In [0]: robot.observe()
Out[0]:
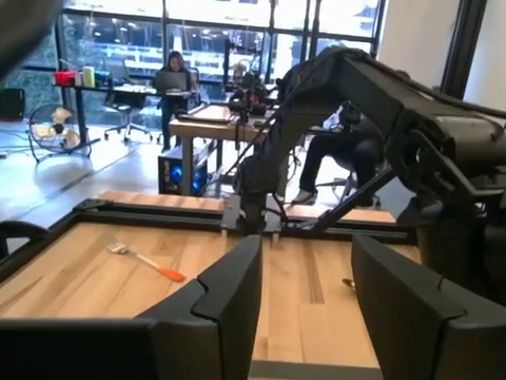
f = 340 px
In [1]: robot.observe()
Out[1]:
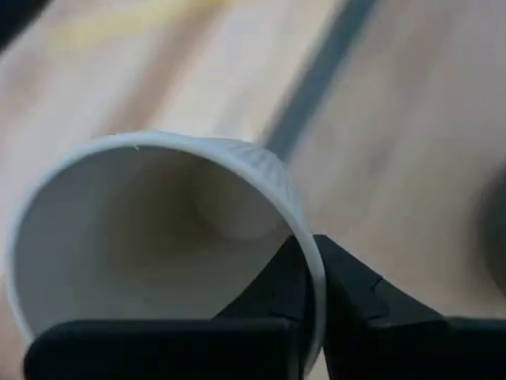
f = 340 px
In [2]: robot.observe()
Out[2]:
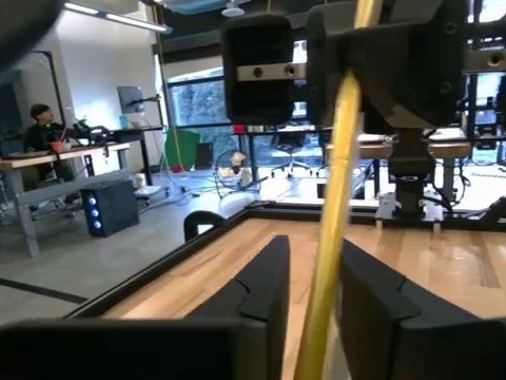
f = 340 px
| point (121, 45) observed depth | 508 centimeters |
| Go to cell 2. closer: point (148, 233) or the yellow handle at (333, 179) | The yellow handle at (333, 179) |
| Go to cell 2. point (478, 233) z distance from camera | 61 centimeters |
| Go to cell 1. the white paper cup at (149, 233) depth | 15 centimeters |
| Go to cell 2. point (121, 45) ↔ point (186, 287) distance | 538 centimeters |
